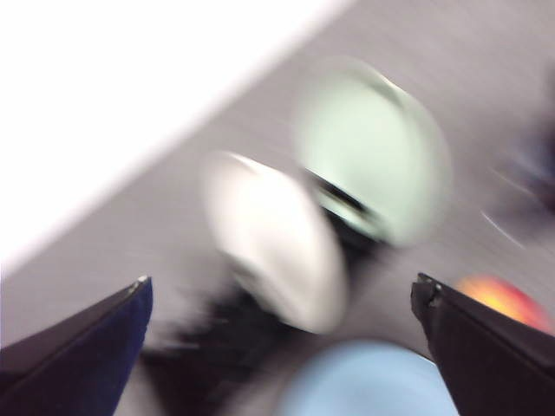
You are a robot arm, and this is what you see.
what's the side-to-side gap from the fingers to the blue plate at 368,382
Report lengths in centimetres. Number only. Use signs: + is left.
-9.0
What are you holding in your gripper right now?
Nothing, it's empty.
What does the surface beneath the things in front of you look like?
It is a plain grey surface.
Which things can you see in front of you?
I can see a pale green plate and a white plate standing at a tilt in something black, a light blue round dish, a red and yellow object, and a dark object near the right edge.
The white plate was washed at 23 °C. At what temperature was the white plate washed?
The white plate was washed at 23 °C.
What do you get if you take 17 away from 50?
33
How far ahead along the tool axis is the blue plate at 368,382 from the TCP? Report lengths in centimetres. Number only.
21.2
